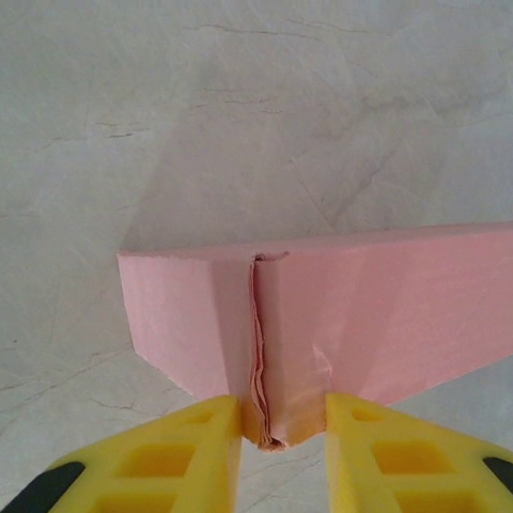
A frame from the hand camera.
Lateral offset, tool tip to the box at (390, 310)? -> My estimate is 2.7 cm to the right.
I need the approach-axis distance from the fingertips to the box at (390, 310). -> The box at (390, 310): 1.9 cm.
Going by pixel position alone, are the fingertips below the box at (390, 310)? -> Yes.
